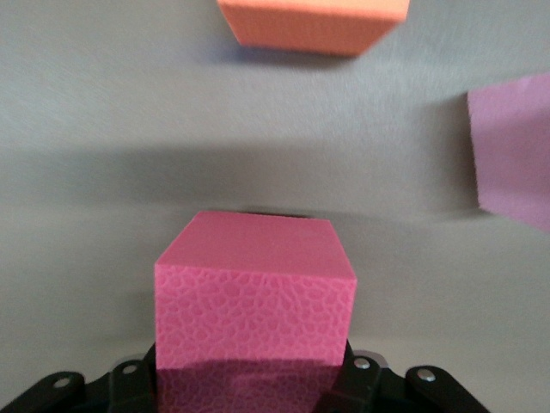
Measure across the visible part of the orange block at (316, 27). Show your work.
True size ≈ 5.9 cm
Opposite edges: (231, 27), (393, 27)
Apparent size = 393 - 231 = 162 px
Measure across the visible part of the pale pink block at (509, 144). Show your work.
True size ≈ 5.5 cm
Opposite edges: (509, 83), (509, 216)
Apparent size = 216 - 83 = 133 px
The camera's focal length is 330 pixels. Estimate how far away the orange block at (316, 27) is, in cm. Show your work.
Distance from the camera = focal length · true size / apparent size = 330 · 5.9 / 162 = 12.0 cm
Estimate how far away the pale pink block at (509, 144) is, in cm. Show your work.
Distance from the camera = focal length · true size / apparent size = 330 · 5.5 / 133 = 13.6 cm
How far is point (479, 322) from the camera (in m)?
0.184
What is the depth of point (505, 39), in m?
0.150
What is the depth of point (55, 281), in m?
0.187
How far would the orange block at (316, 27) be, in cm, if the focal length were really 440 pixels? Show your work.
Distance from the camera = focal length · true size / apparent size = 440 · 5.9 / 162 = 16.0 cm
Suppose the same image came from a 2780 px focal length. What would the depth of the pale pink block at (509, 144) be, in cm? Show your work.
Distance from the camera = focal length · true size / apparent size = 2780 · 5.5 / 133 = 115.0 cm
